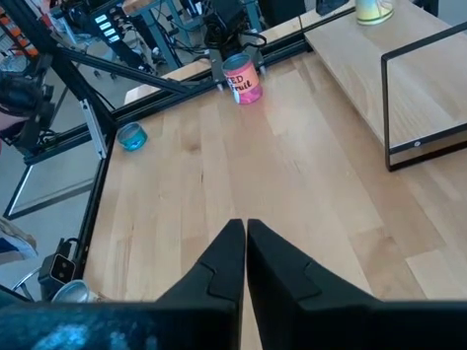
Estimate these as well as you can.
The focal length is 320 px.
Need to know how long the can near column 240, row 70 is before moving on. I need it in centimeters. 10.4 cm
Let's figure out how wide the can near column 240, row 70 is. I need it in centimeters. 6.2 cm
